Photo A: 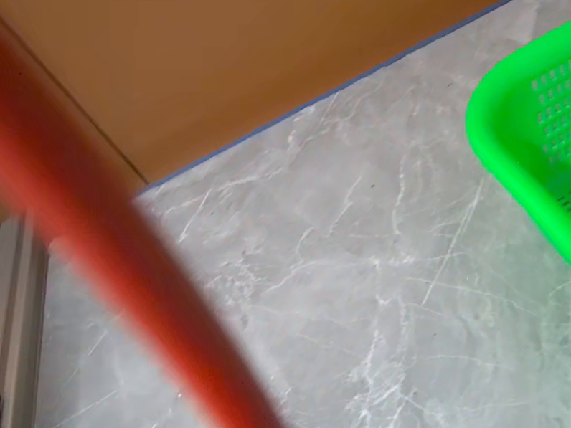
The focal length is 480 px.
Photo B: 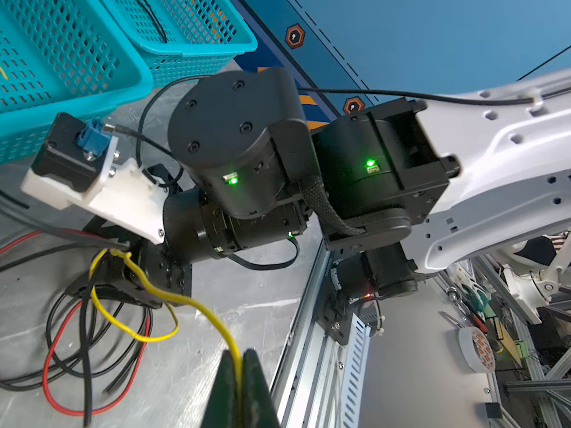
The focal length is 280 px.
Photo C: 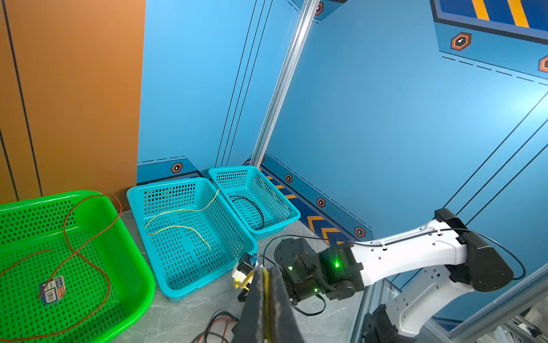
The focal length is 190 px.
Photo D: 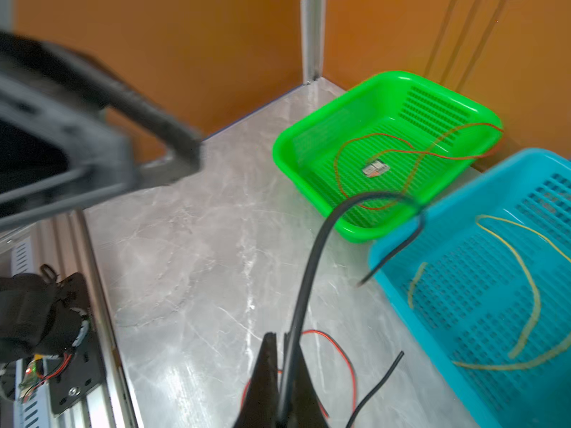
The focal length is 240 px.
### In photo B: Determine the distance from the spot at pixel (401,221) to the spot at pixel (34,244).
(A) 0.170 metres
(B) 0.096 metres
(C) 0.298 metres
(C) 0.298 metres

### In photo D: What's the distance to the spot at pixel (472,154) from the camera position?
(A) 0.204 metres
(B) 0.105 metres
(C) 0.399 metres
(C) 0.399 metres

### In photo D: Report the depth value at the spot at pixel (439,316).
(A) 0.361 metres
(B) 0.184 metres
(A) 0.361 metres

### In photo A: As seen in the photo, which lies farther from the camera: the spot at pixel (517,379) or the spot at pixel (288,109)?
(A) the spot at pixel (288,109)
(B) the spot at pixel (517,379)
(A) the spot at pixel (288,109)

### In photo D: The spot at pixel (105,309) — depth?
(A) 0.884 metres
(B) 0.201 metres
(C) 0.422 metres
(C) 0.422 metres

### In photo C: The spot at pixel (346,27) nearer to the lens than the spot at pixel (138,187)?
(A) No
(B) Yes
(A) No

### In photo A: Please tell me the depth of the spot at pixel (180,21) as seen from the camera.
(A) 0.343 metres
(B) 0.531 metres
(B) 0.531 metres

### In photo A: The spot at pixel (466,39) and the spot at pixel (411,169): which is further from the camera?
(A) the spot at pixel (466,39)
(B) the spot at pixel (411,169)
(A) the spot at pixel (466,39)

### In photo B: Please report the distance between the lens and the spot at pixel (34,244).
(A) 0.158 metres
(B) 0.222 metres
(B) 0.222 metres

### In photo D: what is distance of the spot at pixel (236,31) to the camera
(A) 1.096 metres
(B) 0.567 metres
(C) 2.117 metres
(B) 0.567 metres

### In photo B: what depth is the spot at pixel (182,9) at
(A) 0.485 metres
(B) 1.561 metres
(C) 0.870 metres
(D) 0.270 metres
(A) 0.485 metres

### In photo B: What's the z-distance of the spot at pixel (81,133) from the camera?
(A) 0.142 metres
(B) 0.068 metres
(A) 0.142 metres

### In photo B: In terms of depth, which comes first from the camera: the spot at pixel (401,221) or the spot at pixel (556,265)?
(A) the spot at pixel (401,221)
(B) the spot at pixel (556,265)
(A) the spot at pixel (401,221)

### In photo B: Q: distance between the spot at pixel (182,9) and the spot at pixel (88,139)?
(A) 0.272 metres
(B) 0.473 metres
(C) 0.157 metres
(B) 0.473 metres

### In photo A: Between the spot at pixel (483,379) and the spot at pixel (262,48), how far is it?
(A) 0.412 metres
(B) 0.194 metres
(A) 0.412 metres

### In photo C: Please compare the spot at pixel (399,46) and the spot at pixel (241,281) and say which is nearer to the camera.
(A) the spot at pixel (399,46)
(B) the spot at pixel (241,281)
(B) the spot at pixel (241,281)

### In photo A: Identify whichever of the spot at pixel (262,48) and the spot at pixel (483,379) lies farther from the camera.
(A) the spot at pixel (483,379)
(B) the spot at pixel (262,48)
(B) the spot at pixel (262,48)

